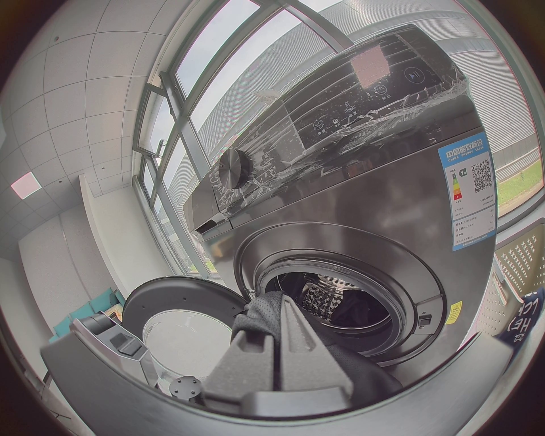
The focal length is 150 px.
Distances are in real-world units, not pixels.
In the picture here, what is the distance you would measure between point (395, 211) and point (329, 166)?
0.08m

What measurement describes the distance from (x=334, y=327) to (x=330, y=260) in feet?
1.05

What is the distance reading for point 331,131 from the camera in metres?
0.12

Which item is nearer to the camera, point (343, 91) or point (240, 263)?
point (343, 91)

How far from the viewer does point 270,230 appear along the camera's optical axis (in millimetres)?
233

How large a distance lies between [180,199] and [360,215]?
2.54 m

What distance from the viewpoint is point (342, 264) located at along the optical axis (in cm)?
18.9

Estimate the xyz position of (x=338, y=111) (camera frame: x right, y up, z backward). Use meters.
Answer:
(0.061, 0.099, -0.112)

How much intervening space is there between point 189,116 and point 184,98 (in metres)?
0.25

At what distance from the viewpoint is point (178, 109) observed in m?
1.26

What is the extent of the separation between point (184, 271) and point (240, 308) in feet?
12.50

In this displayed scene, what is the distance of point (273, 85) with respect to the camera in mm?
813

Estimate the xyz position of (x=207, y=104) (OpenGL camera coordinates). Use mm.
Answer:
(-648, 1121, -1159)

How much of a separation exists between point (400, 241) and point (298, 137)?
0.520 feet

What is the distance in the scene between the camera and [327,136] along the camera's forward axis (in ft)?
0.41

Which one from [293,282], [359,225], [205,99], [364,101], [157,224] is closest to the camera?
[364,101]

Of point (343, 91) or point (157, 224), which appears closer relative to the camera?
point (343, 91)

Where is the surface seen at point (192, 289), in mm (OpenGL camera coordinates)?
(-198, -177, -312)

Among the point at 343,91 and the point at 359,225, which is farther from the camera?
the point at 359,225

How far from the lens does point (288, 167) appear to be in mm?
159

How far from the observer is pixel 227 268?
37.5cm

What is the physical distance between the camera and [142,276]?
8.106 ft

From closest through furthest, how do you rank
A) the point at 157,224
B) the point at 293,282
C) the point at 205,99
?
1. the point at 293,282
2. the point at 205,99
3. the point at 157,224
